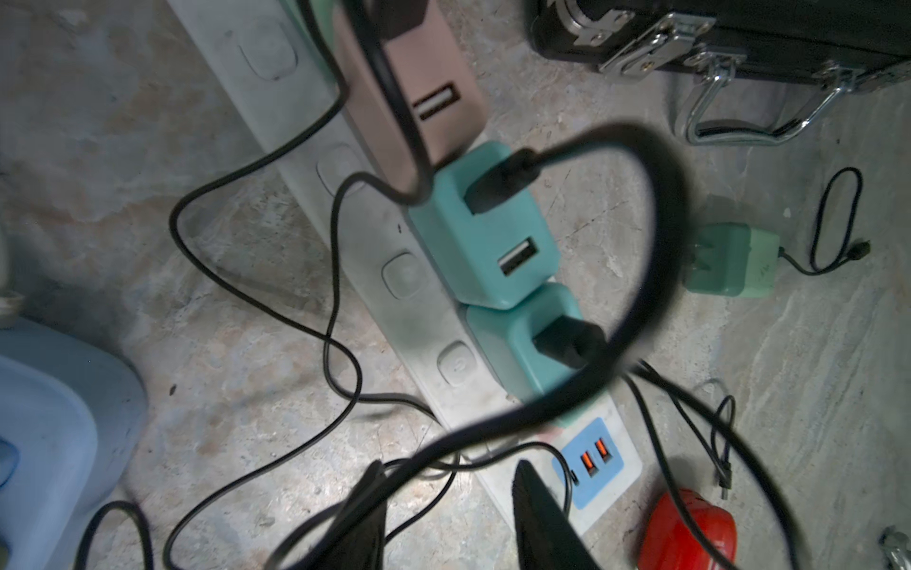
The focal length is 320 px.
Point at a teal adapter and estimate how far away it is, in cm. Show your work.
Pixel: (485, 232)
Opposite edges: (446, 168), (528, 294)
Size in pixels = √((528 - 446)² + (294 - 168)²) = 150 px
Actual size ≈ 4.0 cm
Distance = focal length × actual size / size in pixels = 320 × 4.0 / 150 = 8.5 cm
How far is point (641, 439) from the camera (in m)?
0.212
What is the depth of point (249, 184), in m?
0.135
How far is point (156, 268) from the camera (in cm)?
12.8
